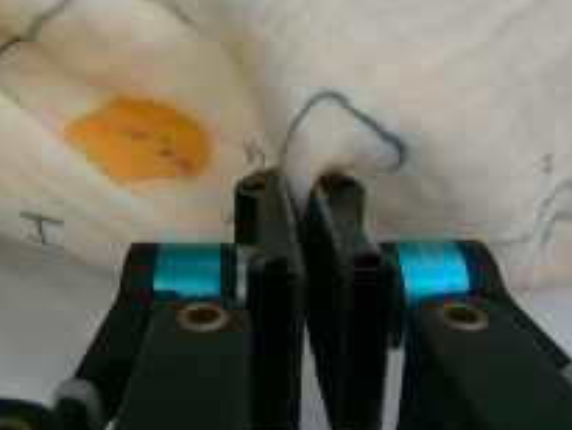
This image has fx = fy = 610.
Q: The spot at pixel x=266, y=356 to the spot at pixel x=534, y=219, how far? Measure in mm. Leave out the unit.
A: 73
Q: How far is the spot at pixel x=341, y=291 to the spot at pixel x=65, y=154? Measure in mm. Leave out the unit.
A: 71
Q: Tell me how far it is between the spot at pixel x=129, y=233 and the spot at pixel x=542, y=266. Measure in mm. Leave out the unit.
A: 86
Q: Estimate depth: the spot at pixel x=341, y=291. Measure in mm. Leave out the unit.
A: 80
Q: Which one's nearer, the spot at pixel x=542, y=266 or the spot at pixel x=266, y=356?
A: spot at pixel x=266, y=356
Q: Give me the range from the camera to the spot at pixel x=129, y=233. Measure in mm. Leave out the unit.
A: 124
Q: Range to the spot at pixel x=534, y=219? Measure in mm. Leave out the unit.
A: 128
